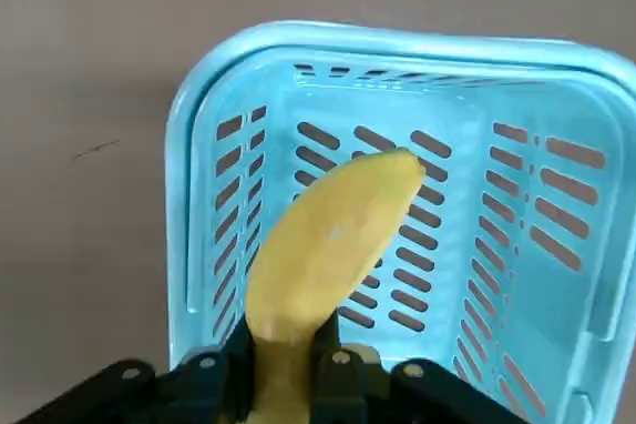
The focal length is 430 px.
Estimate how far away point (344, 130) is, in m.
0.311
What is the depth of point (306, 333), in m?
0.125
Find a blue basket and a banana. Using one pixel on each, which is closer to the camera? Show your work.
Blue basket: pixel (512, 279), depth ≈ 25.8 cm
Banana: pixel (338, 229), depth ≈ 13.4 cm
Comparison: 13.4 < 25.8
Closer: banana
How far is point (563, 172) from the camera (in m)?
0.212
